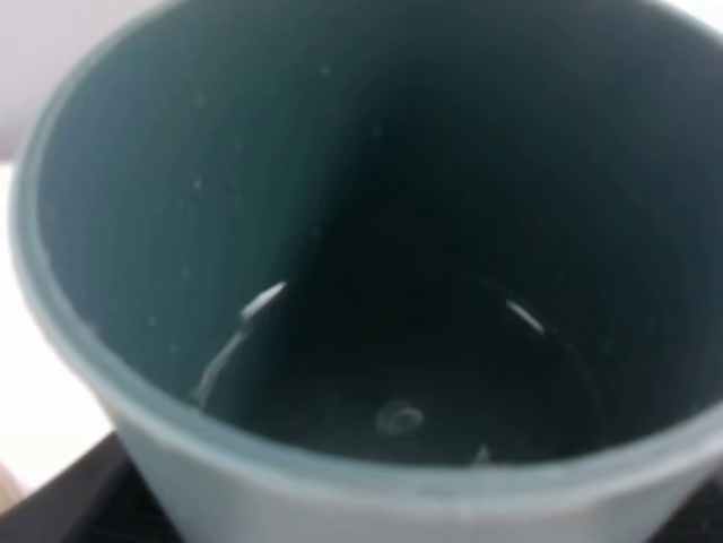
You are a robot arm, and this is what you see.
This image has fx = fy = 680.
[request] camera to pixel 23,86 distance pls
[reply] The z-distance from the camera to pixel 23,86 is 17.6 in.
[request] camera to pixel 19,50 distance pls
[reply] The z-distance from the camera to pixel 19,50 is 17.1 in.
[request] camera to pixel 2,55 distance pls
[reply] The z-distance from the camera to pixel 2,55 is 16.9 in.
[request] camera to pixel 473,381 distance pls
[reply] The z-distance from the camera to pixel 473,381 is 5.8 in.
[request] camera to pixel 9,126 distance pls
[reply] The z-distance from the camera to pixel 9,126 is 17.8 in.
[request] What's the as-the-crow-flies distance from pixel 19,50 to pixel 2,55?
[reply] The Euclidean distance from pixel 19,50 to pixel 2,55 measures 0.4 in.
